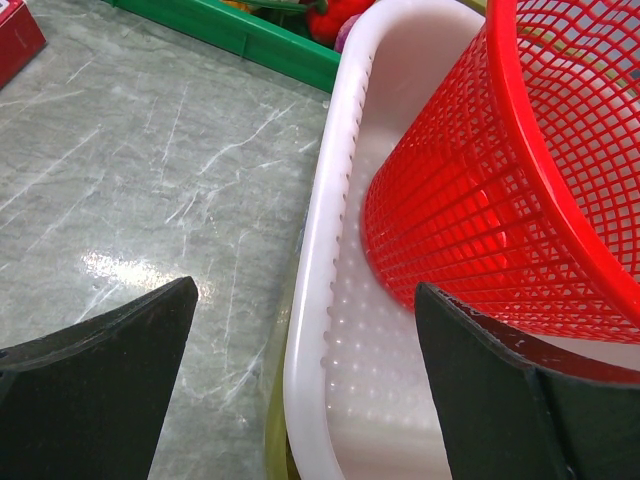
**You're trying to reach the red basket at [503, 202]. Move left or right?**
right

**How far past the fingertips, in the pointing direction, is the red basket at [503, 202]?**
around 44 millimeters

